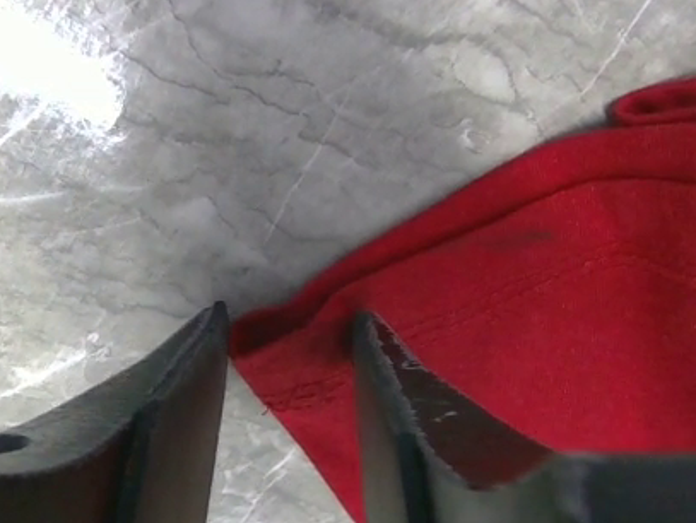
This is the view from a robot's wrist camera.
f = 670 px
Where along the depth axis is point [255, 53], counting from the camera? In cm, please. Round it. 12 cm
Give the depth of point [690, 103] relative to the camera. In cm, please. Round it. 14 cm
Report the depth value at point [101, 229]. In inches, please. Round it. 5 in
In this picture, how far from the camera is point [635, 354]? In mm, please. 163 mm
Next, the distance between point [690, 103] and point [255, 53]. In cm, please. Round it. 9 cm
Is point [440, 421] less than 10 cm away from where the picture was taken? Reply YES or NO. YES
